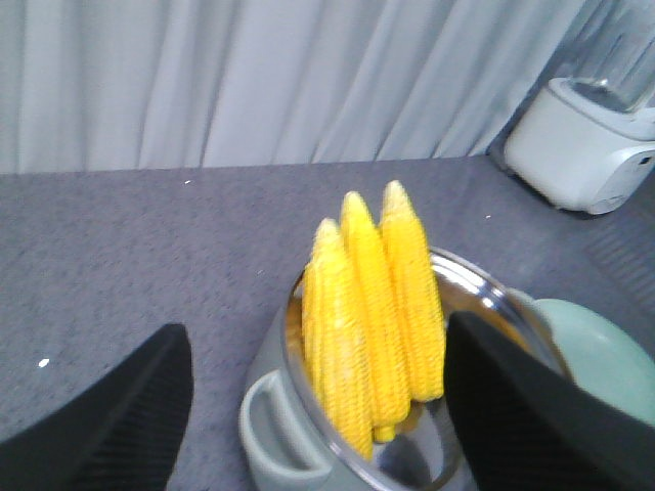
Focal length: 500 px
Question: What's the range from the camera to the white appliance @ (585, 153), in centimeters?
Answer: 82.6 centimeters.

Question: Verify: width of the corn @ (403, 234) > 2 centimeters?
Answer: yes

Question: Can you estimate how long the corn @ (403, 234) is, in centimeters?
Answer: Around 18.6 centimeters long.

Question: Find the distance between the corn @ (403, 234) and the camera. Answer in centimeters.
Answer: Its depth is about 42.6 centimeters.

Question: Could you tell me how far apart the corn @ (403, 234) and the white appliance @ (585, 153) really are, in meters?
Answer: My estimate is 0.555 meters.

